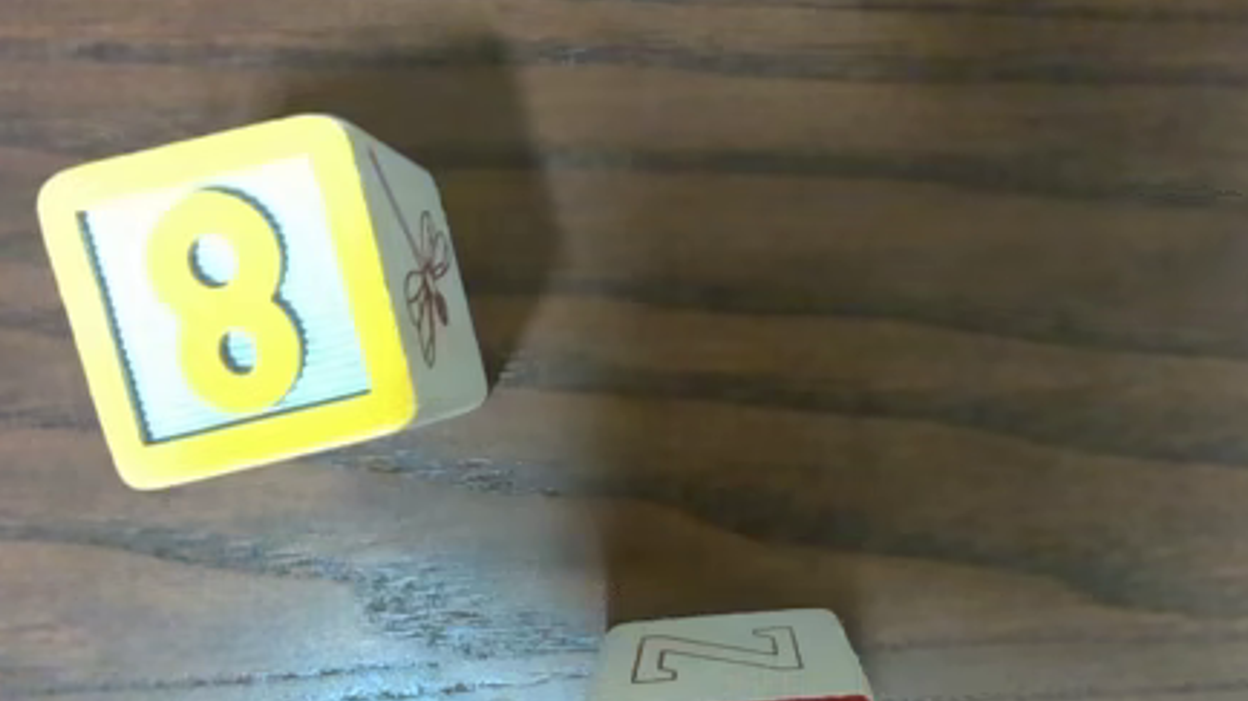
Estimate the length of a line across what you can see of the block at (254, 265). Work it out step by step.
Physical size ≈ 2.9 cm
Edges: (224, 134), (299, 454)
Size in the image = √((299 - 224)² + (454 - 134)²) = 329 px
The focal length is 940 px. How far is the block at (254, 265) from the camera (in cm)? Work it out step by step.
Distance = focal length · physical size / size in the image = 940 · 2.9 / 329 = 8.3 cm
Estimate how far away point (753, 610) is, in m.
0.122
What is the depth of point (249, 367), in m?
0.087
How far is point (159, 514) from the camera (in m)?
0.118
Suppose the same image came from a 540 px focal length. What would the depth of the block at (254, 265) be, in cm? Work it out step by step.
Distance = focal length · physical size / size in the image = 540 · 2.9 / 329 = 4.8 cm
